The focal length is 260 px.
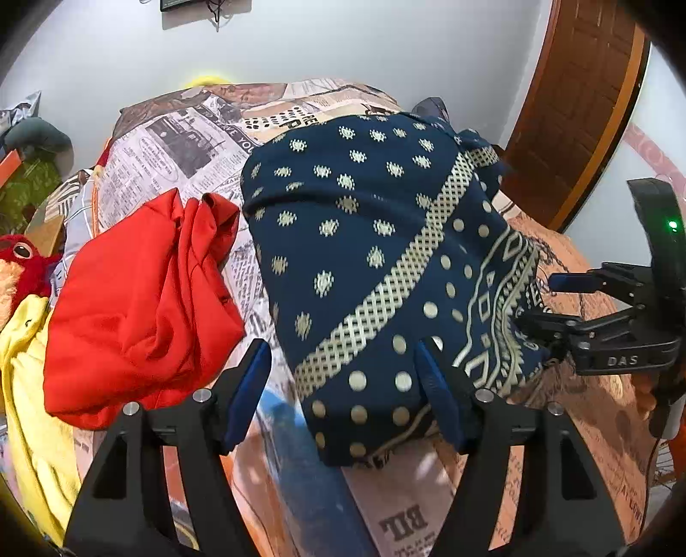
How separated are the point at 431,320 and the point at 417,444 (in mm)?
92

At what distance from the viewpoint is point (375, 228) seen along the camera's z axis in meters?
0.142

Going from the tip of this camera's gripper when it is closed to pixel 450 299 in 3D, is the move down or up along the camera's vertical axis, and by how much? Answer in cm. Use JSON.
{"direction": "up", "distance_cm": 2.2}

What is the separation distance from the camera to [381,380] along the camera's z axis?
0.107 m

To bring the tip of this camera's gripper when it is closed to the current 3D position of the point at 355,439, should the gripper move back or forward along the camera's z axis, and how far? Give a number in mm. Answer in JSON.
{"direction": "back", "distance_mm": 26}

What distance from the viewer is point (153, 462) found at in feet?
0.153

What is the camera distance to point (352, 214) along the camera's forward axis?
0.467 ft

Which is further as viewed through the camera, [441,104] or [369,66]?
[441,104]

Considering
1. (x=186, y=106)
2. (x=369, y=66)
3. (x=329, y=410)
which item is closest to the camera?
(x=329, y=410)

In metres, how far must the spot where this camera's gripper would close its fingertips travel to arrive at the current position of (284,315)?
0.033

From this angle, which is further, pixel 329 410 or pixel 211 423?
pixel 329 410

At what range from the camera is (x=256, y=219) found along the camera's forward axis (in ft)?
0.511

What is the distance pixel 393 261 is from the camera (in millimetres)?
136

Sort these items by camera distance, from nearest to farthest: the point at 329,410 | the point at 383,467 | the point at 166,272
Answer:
the point at 329,410 → the point at 383,467 → the point at 166,272

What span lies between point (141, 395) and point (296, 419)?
0.461ft

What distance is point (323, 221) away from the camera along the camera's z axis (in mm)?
139

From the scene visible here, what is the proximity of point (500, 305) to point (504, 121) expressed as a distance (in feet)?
7.264

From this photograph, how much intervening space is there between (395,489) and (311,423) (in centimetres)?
7.8

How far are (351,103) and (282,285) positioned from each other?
1.534 ft

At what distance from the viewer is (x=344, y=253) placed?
0.132 m

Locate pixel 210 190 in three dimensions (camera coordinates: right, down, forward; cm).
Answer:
(-20.6, -13.3, 35.6)

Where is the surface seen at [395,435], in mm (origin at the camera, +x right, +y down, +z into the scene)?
(24, 73, 103)

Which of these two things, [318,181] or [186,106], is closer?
[318,181]

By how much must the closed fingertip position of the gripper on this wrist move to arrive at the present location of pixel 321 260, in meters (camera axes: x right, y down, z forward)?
(-0.011, -0.043, 0.001)

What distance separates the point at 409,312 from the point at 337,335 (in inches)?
1.45

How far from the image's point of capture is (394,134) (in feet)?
0.537

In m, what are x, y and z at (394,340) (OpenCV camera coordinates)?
(0.023, 0.030, 0.117)
